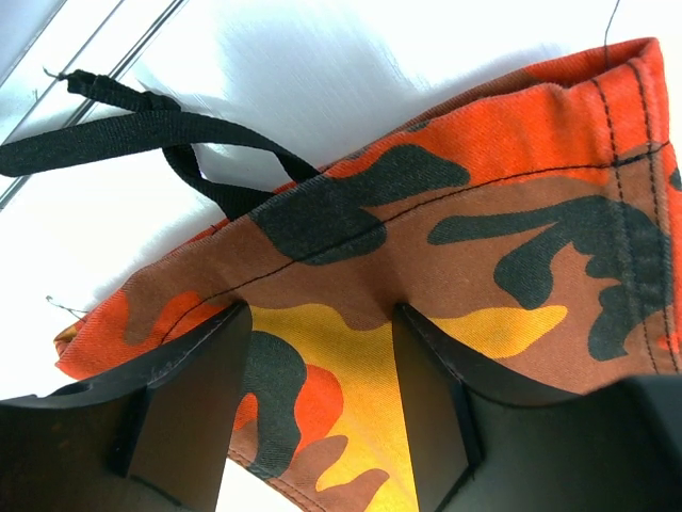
- Are my jaws positioned on the left of the orange camouflage-print fabric trousers at (517, 212)?
= yes
- Answer down or up: on screen, which way is the orange camouflage-print fabric trousers at (517, 212) from the black strap at (160, 125)?
= down
- In the picture, would the black strap at (160, 125) be moved right or left to get to the orange camouflage-print fabric trousers at (517, 212)?
= right
